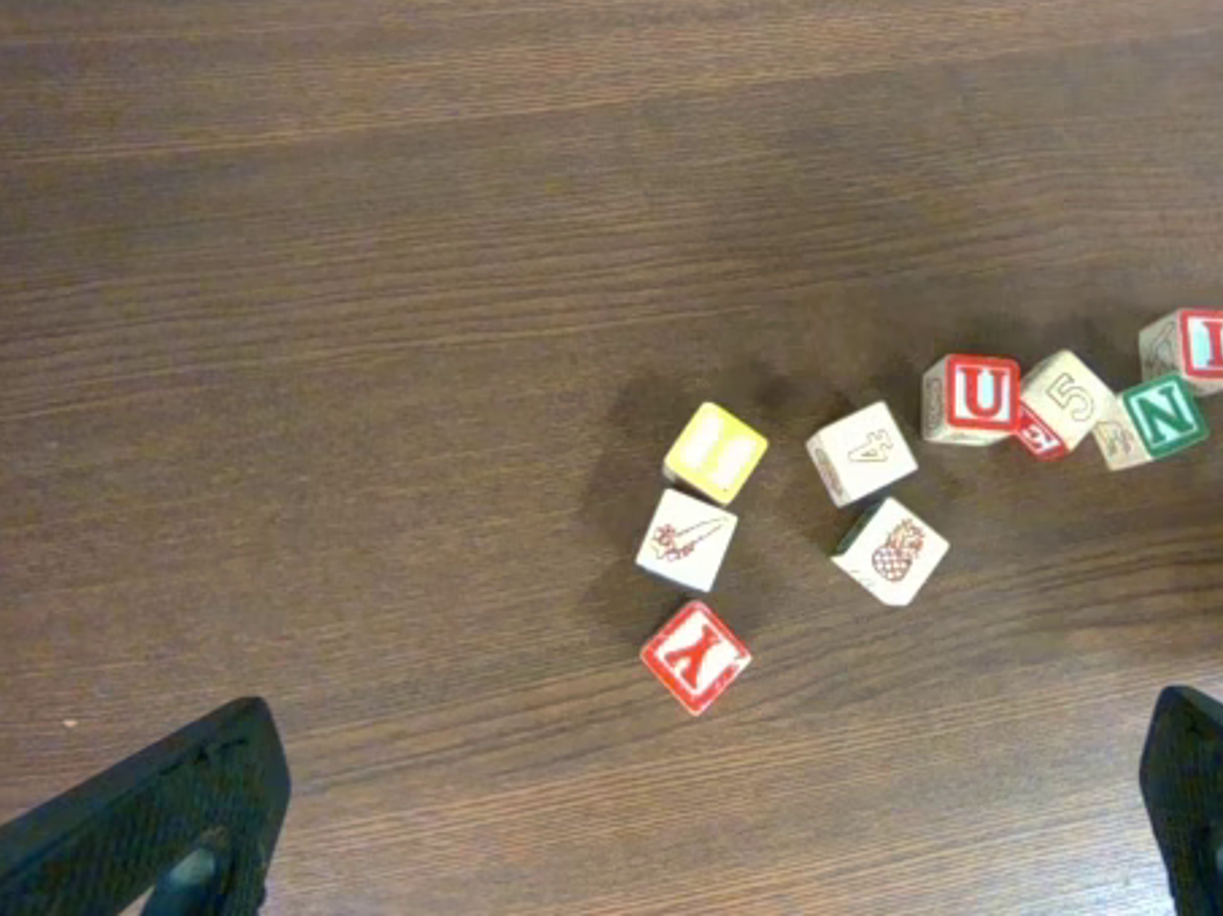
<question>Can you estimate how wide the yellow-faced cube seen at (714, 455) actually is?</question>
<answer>3.0 centimetres.</answer>
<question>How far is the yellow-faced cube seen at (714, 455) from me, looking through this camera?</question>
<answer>33.7 centimetres.</answer>
